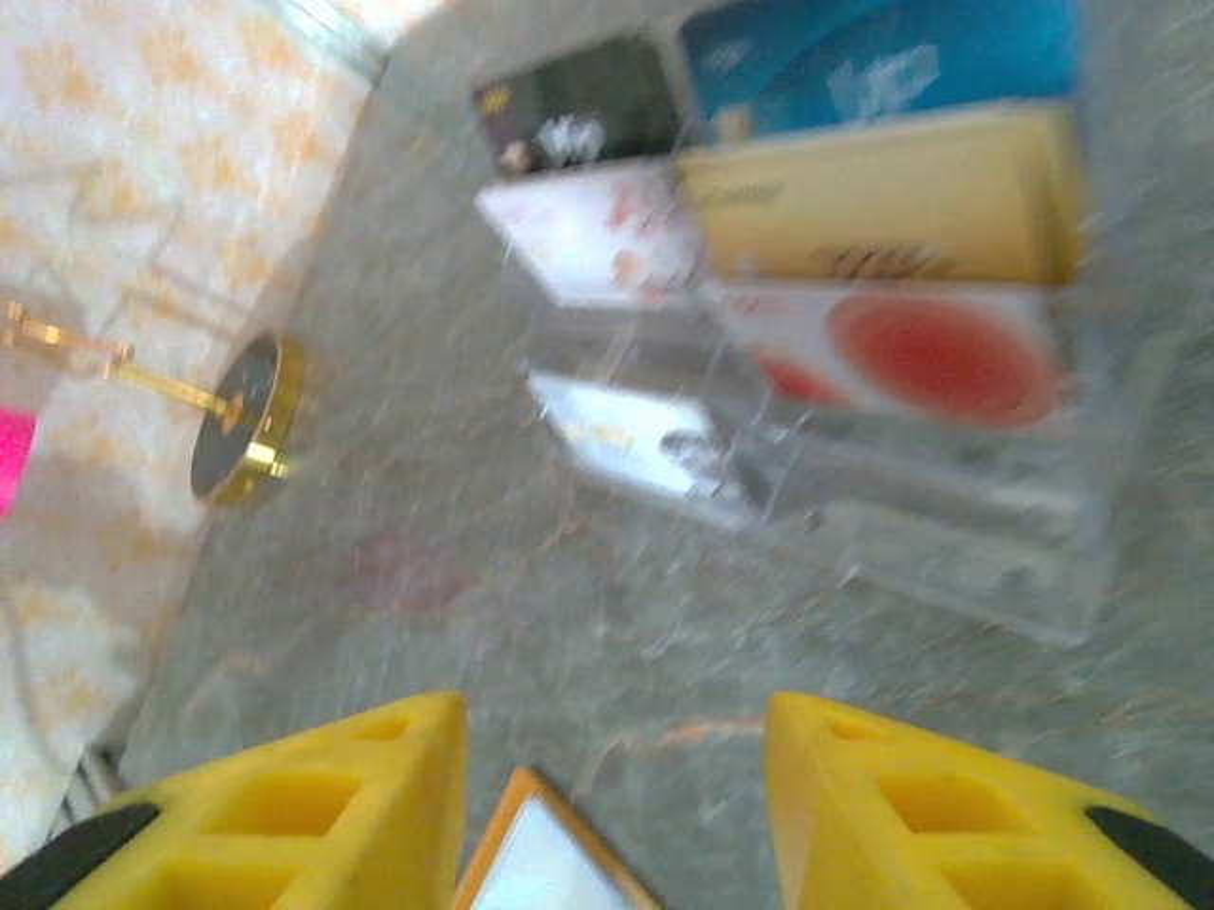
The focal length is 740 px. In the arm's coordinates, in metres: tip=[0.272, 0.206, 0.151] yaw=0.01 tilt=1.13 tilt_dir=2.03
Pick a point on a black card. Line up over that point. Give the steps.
Black card: at (579, 97)
Where the gripper would land: (992, 787)
Offset right in the picture ≈ -0.035 m
Offset up in the picture ≈ 0.181 m
Picture right, in the arm's axes = (cos(yaw), sin(yaw)) = (cos(0.01), sin(0.01)) = (1.000, 0.010)
Picture up, in the arm's axes = (-sin(yaw), cos(yaw)) = (-0.010, 1.000)
Move = offset right · picture right + offset up · picture up = -0.035 · (1.000, 0.010) + 0.181 · (-0.010, 1.000) = (-0.037, 0.181) m
Goal = tip + move = (0.272, 0.206) + (-0.037, 0.181) = (0.235, 0.387) m
Distance to move = √((-0.037)² + 0.181²) = 0.185 m
Already lined up (within 0.02 m)? 0.185 ≥ 0.02, so no
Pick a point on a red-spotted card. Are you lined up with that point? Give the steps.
Red-spotted card: at (930, 351)
Where the gripper would land: (992, 787)
Offset right in the picture ≈ 0.027 m (measured in the arm's xy plane; from this camera angle, the point appears left of the landing spot)
Offset up in the picture ≈ 0.088 m
Picture right, in the arm's axes = (cos(yaw), sin(yaw)) = (cos(0.01), sin(0.01)) = (1.000, 0.010)
Picture up, in the arm's axes = (-sin(yaw), cos(yaw)) = (-0.010, 1.000)
Move = offset right · picture right + offset up · picture up = 0.027 · (1.000, 0.010) + 0.088 · (-0.010, 1.000) = (0.026, 0.088) m
Goal = tip + move = (0.272, 0.206) + (0.026, 0.088) = (0.298, 0.294) m
Distance to move = √(0.026² + 0.088²) = 0.092 m
Lined up (within 0.02 m)? 0.092 ≥ 0.02, so no
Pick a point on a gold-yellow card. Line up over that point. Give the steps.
Gold-yellow card: at (892, 190)
Where the gripper would land: (992, 787)
Offset right in the picture ≈ 0.035 m (measured in the arm's xy plane; from this camera angle, the point appears left of the landing spot)
Offset up in the picture ≈ 0.108 m
Picture right, in the arm's axes = (cos(yaw), sin(yaw)) = (cos(0.01), sin(0.01)) = (1.000, 0.010)
Picture up, in the arm's axes = (-sin(yaw), cos(yaw)) = (-0.010, 1.000)
Move = offset right · picture right + offset up · picture up = 0.035 · (1.000, 0.010) + 0.108 · (-0.010, 1.000) = (0.034, 0.108) m
Goal = tip + move = (0.272, 0.206) + (0.034, 0.108) = (0.306, 0.314) m
Distance to move = √(0.034² + 0.108²) = 0.113 m
Already lined up (within 0.02 m)? 0.113 ≥ 0.02, so no
